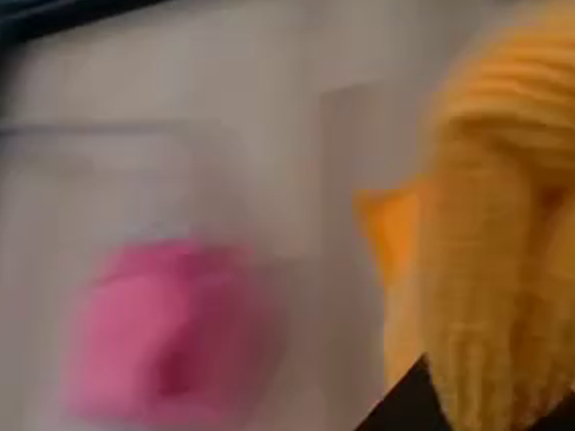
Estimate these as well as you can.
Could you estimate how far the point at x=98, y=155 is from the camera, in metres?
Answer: About 0.448 m.
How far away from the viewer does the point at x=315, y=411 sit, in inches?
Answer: Roughly 11.8 in from the viewpoint.
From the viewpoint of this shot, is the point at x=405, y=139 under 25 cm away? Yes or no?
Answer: no
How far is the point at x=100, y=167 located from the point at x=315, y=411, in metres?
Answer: Looks like 0.223 m.
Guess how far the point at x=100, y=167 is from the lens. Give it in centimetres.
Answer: Its depth is about 44.1 cm.
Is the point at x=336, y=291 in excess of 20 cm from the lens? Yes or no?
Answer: yes
